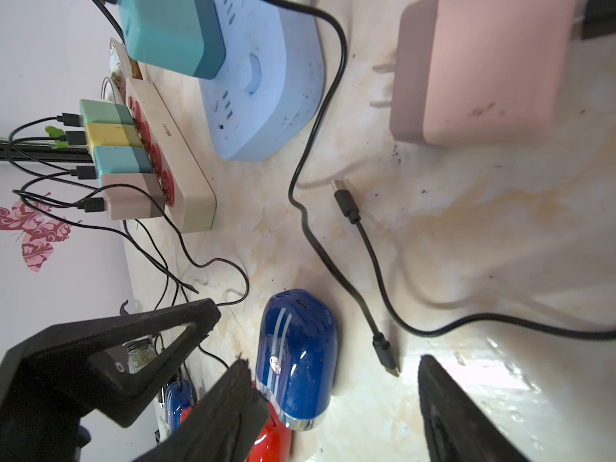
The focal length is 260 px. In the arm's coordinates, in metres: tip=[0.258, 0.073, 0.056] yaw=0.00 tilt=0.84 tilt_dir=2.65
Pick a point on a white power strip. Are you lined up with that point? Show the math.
White power strip: at (172, 161)
Where the gripper would land if it went straight down: (400, 329)
Error right in the image ≈ -0.256 m
Error up in the image ≈ 0.092 m
Image right, in the arm's axes = (cos(yaw), sin(yaw)) = (cos(0.00), sin(0.00)) = (1.000, 0.000)
Image up, in the arm's axes = (-sin(yaw), cos(yaw)) = (0.000, 1.000)
Move = error right · image right + error up · image up = -0.256 · (1.000, 0.000) + 0.092 · (0.000, 1.000) = (-0.256, 0.092) m
Goal = tip + move = (0.258, 0.073) + (-0.256, 0.092) = (0.002, 0.165) m
Length of the move = √((-0.256)² + 0.092²) = 0.272 m
Lined up (within 0.02 m)? 0.272 ≥ 0.02, so no
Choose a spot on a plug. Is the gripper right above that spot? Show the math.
Plug: at (386, 355)
Where the gripper would land if it went straight down: (400, 329)
Error right in the image ≈ -0.007 m
Error up in the image ≈ -0.015 m
Image right, in the arm's axes = (cos(yaw), sin(yaw)) = (cos(0.00), sin(0.00)) = (1.000, 0.000)
Image up, in the arm's axes = (-sin(yaw), cos(yaw)) = (0.000, 1.000)
Move = error right · image right + error up · image up = -0.007 · (1.000, 0.000) + (-0.015) · (0.000, 1.000) = (-0.007, -0.015) m
Goal = tip + move = (0.258, 0.073) + (-0.007, -0.015) = (0.251, 0.058) m
Length of the move = √((-0.007)² + (-0.015)²) = 0.017 m
Lined up (within 0.02 m)? 0.017 < 0.02, so yes
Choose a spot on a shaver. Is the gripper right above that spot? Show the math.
Shaver: at (297, 355)
Where the gripper would land if it went straight down: (400, 329)
Error right in the image ≈ -0.050 m
Error up in the image ≈ -0.023 m
Image right, in the arm's axes = (cos(yaw), sin(yaw)) = (cos(0.00), sin(0.00)) = (1.000, 0.000)
Image up, in the arm's axes = (-sin(yaw), cos(yaw)) = (0.000, 1.000)
Move = error right · image right + error up · image up = -0.050 · (1.000, 0.000) + (-0.023) · (0.000, 1.000) = (-0.050, -0.023) m
Goal = tip + move = (0.258, 0.073) + (-0.050, -0.023) = (0.208, 0.050) m
Length of the move = √((-0.050)² + (-0.023)²) = 0.055 m
Lined up (within 0.02 m)? 0.055 ≥ 0.02, so no
